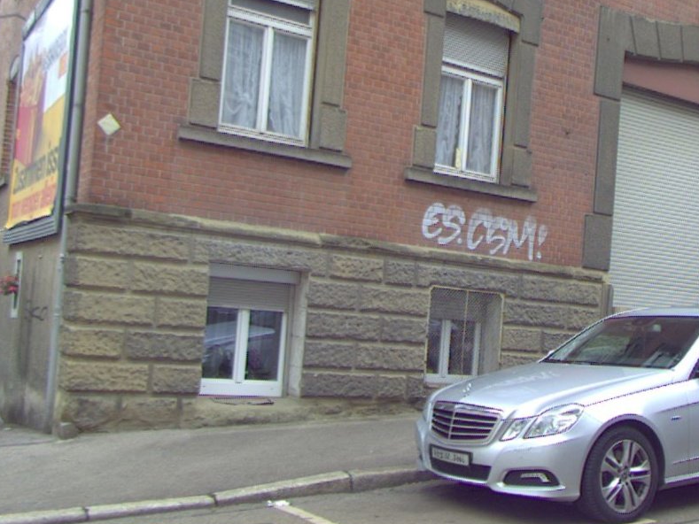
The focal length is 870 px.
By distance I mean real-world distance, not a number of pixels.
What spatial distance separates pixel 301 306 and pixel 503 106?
359cm

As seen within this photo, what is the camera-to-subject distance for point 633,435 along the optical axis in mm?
5868

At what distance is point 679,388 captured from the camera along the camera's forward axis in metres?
6.10

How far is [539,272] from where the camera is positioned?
1073cm

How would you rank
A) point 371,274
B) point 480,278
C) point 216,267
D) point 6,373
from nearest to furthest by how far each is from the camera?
point 216,267, point 371,274, point 480,278, point 6,373

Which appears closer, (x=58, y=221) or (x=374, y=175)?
(x=58, y=221)

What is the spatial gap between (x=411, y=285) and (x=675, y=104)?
17.3ft

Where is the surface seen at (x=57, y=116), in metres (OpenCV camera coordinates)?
(-2.86, -1.37, 8.69)

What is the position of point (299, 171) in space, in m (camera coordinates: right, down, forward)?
(-0.52, -0.92, 9.24)

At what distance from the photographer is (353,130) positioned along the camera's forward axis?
9.51m

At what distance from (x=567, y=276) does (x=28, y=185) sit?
6570 mm

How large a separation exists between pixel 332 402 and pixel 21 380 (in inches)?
139

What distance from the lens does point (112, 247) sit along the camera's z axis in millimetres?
8225

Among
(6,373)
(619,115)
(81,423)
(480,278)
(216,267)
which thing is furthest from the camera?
(619,115)

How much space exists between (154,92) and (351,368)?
3402mm

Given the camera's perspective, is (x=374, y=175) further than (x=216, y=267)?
Yes

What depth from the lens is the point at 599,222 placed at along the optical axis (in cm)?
1126

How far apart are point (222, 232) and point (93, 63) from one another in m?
1.93

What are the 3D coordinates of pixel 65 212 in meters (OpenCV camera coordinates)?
(-2.69, -0.45, 8.39)

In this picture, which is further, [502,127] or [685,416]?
[502,127]

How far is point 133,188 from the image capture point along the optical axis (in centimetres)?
840

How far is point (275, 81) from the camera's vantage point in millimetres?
9508

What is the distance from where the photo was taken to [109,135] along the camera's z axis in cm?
829
